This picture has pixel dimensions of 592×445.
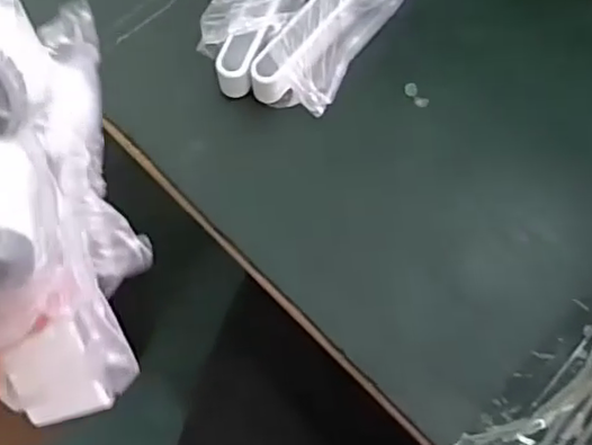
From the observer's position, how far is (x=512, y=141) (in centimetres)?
51.5

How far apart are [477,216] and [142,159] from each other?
250 millimetres

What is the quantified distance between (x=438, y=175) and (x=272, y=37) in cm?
16.6

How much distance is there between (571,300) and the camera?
47.9 cm

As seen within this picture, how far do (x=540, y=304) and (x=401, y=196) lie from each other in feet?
0.41

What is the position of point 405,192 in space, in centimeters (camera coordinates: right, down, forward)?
(8.5, -2.5, 53.0)

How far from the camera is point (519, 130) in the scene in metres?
0.52

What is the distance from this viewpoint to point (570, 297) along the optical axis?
0.48 meters

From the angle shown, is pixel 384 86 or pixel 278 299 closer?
pixel 278 299

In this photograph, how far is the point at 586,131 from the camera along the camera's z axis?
51.3 cm

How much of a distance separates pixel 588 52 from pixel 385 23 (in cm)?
16.2

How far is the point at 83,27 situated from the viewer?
35.5 centimetres

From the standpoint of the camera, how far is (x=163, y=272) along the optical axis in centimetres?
113.8

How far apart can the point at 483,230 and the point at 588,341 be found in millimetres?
100

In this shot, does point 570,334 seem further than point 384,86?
No

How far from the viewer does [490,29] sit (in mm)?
523

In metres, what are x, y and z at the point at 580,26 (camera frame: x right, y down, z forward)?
(0.225, -0.155, 0.520)

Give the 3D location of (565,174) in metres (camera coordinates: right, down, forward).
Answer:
(0.201, -0.038, 0.507)

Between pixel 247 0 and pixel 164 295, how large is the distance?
2.469 feet

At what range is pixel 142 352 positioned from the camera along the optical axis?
113.9cm
